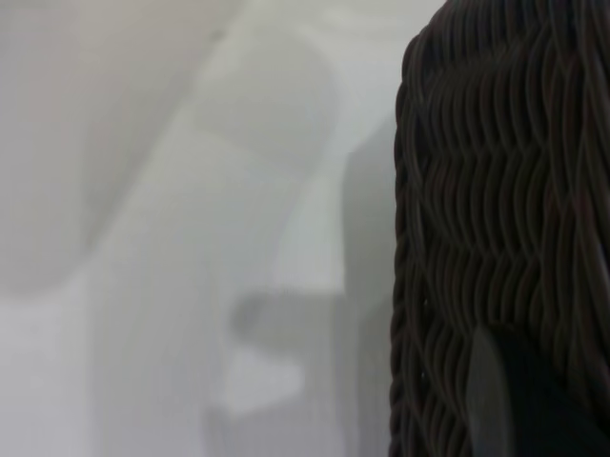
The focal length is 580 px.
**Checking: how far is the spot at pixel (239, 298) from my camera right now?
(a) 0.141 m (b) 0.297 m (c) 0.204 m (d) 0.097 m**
b

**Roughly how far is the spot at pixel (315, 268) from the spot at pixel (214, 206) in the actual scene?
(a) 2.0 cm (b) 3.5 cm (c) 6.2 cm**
c

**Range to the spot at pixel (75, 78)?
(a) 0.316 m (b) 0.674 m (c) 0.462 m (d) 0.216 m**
a

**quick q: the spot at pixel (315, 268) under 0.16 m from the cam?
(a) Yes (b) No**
b

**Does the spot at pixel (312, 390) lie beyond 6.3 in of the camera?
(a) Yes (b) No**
a

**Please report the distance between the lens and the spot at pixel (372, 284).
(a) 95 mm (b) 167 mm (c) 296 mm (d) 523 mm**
c

